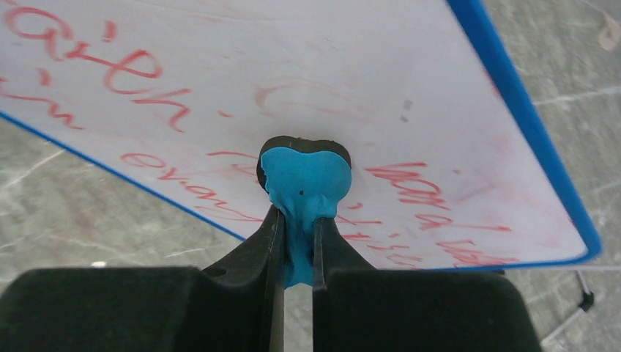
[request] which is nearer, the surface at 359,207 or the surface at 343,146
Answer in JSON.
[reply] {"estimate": "surface at 343,146"}
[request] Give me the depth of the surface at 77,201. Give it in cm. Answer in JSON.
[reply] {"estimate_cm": 24}
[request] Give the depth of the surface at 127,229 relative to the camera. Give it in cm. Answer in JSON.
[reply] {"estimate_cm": 25}
